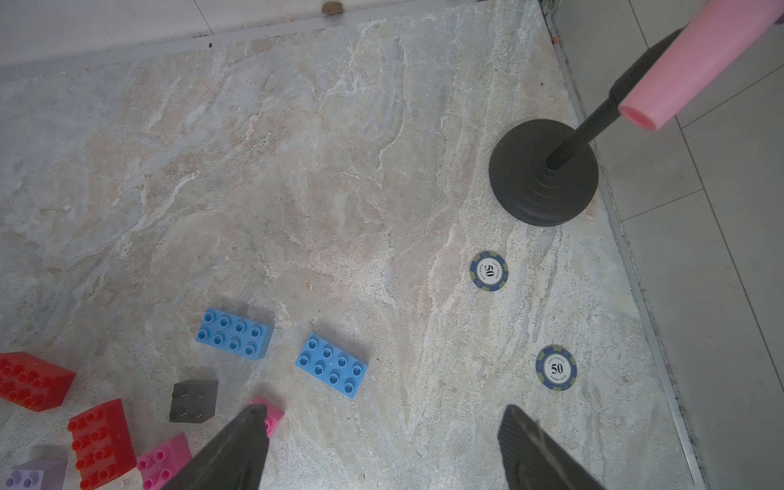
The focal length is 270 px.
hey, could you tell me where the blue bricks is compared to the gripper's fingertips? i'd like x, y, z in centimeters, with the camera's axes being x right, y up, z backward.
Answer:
(-4.6, -4.3, -16.7)
